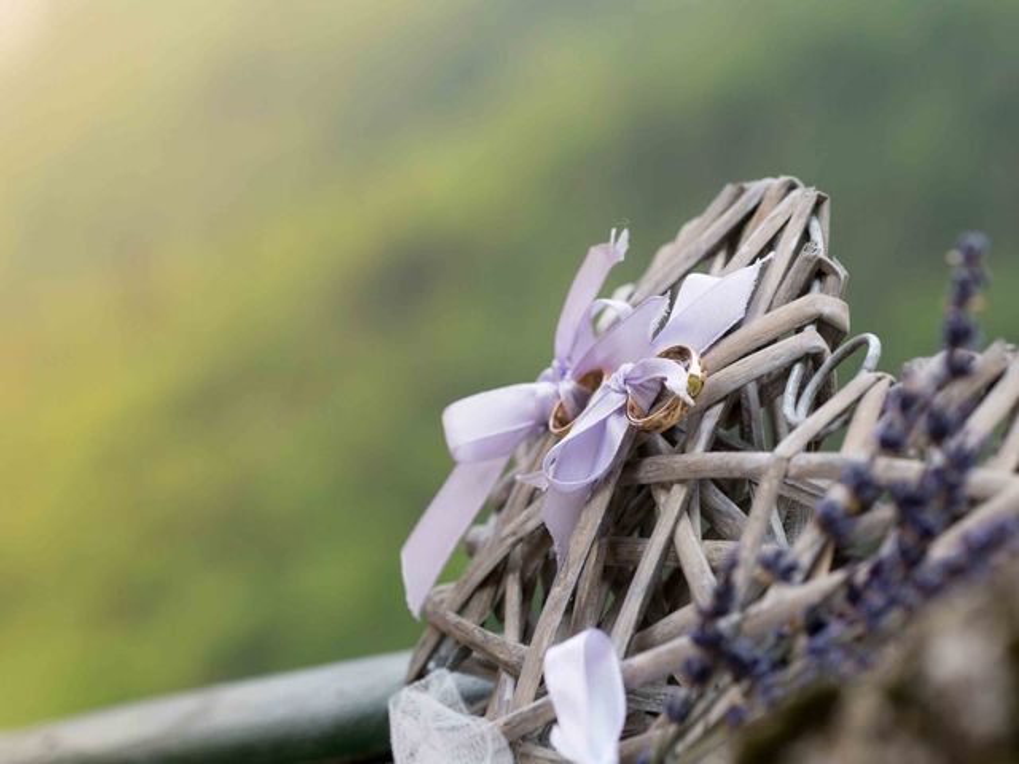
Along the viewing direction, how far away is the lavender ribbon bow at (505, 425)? approximately 41.4 centimetres
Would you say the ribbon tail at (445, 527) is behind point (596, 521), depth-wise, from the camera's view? yes
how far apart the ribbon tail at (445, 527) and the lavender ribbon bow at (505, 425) approximately 3.6 centimetres
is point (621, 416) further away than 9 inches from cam yes
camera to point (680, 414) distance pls approximately 36.8 centimetres
